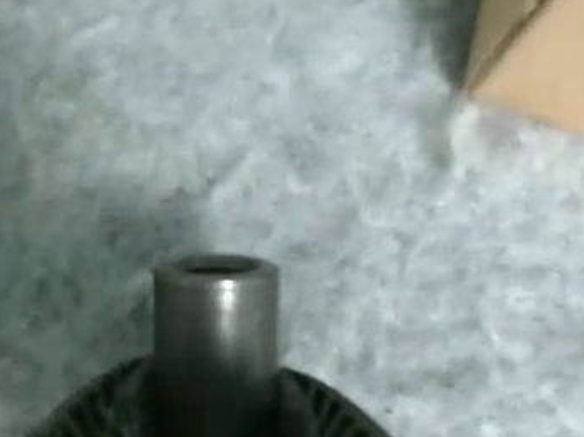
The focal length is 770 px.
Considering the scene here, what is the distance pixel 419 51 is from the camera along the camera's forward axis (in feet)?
0.51

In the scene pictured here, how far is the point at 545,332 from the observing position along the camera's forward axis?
14.2 centimetres

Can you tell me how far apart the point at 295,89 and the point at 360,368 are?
55 millimetres

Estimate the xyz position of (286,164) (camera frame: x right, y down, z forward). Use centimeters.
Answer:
(-0.1, -1.0, 14.6)

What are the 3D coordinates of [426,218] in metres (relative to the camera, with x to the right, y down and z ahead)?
(0.025, 0.000, 0.146)

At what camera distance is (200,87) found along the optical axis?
14.9 centimetres

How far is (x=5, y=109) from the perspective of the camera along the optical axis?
0.469 ft

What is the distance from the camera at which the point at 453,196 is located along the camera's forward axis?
0.15 meters

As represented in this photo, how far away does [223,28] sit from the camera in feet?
0.50

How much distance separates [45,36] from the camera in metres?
0.15

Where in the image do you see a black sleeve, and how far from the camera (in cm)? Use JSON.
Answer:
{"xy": [215, 359], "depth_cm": 10.7}

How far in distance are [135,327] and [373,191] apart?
0.05m

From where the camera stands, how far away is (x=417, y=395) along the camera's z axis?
136 millimetres

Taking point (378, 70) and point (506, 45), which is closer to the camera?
point (506, 45)

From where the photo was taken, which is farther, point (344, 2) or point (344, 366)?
point (344, 2)

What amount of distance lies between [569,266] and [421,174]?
32 millimetres

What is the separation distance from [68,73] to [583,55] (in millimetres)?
92
